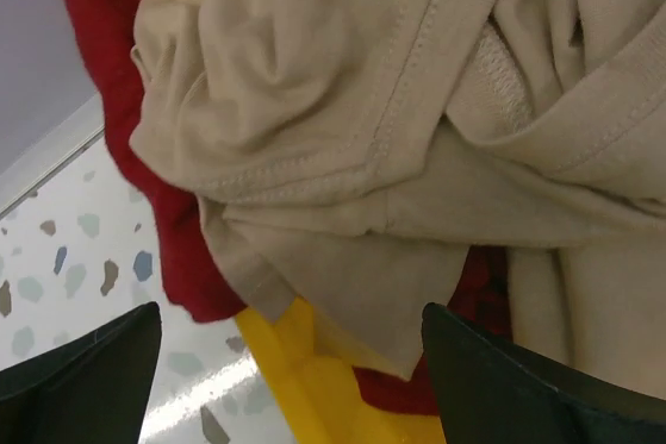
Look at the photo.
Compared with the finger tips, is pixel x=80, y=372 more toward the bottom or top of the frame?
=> Bottom.
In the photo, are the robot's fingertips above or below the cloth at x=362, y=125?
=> Below.
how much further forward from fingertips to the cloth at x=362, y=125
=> Roughly 0.031 m.
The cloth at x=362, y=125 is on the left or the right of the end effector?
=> Right.
